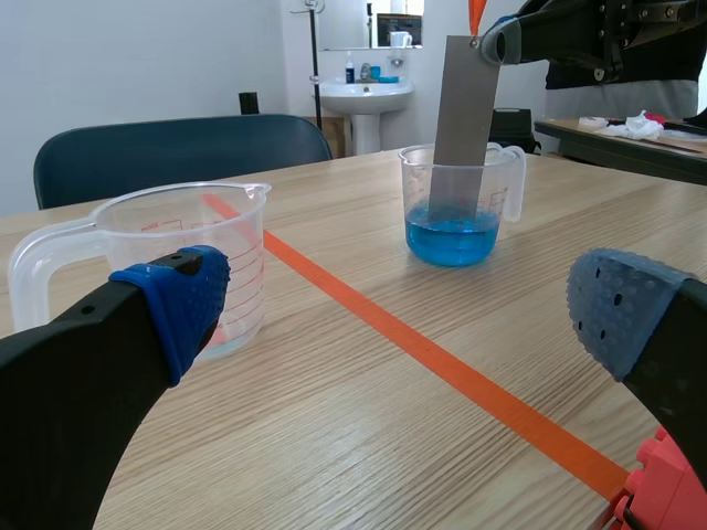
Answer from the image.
Prompt: Can you tell if the washbasin is more than 800 mm away from the camera?
Response: Yep

Prompt: Check whether the point at 268,258 lies at a greater depth than the point at 357,29.
Response: Nope

Prompt: Which one's nearer, the point at 607,392 or the point at 643,221? Reply in plain English.
Response: The point at 607,392, by the look of it.

